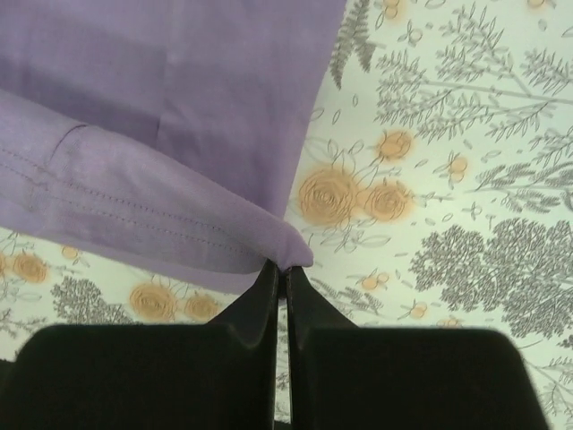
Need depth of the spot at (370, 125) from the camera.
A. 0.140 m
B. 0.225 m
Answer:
B
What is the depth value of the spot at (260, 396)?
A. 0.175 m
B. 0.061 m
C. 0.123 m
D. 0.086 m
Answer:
B
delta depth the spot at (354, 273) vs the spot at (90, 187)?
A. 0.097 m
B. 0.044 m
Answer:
A
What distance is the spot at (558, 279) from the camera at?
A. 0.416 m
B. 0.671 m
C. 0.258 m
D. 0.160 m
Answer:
C
